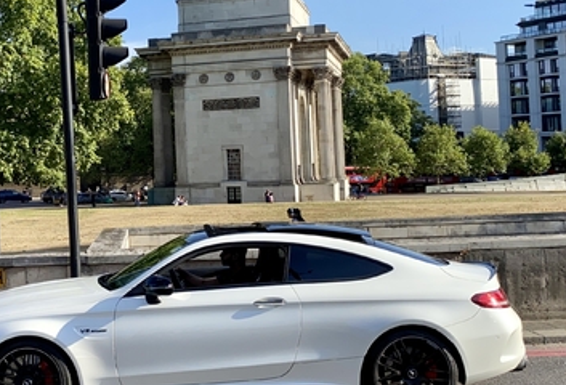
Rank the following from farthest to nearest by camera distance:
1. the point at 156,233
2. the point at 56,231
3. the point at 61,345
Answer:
the point at 56,231 > the point at 156,233 > the point at 61,345

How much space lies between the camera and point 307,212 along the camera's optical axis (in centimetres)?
3084

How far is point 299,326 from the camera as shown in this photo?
700 cm

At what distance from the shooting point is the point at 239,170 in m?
49.8

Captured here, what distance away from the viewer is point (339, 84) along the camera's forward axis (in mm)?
58854

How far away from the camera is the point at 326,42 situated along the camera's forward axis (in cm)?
5106

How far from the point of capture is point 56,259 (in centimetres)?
1131

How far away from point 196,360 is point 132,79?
6297 cm

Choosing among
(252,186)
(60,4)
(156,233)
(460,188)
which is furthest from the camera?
(460,188)

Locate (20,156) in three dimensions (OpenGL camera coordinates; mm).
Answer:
(-12740, 1758, -40713)

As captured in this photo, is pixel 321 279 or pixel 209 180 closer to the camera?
pixel 321 279

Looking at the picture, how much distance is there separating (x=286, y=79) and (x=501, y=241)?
37.8m

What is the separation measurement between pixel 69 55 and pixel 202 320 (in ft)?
16.7

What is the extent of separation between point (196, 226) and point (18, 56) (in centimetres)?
2202

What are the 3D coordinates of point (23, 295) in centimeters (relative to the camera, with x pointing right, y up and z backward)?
(-227, -90, -732)

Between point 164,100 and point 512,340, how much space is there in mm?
47829

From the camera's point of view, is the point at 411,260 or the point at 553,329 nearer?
the point at 411,260

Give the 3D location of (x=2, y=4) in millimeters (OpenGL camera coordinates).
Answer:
(-13088, 8809, -39248)

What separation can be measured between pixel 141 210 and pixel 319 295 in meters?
33.6

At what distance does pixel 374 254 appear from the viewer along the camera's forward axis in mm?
7390

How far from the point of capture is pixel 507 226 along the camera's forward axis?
2168 cm

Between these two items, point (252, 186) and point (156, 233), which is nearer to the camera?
point (156, 233)

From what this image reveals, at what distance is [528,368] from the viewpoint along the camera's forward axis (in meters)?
9.07
